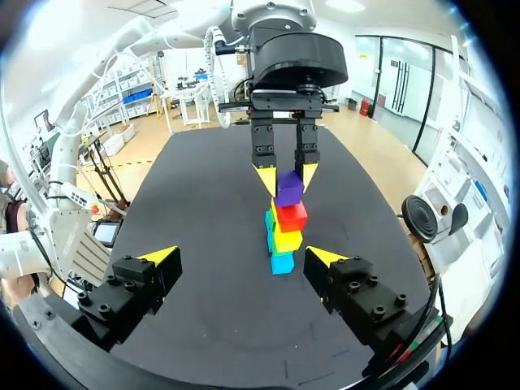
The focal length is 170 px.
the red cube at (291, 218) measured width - 3.7cm
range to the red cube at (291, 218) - 19.7cm
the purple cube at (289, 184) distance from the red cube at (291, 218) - 4.1cm
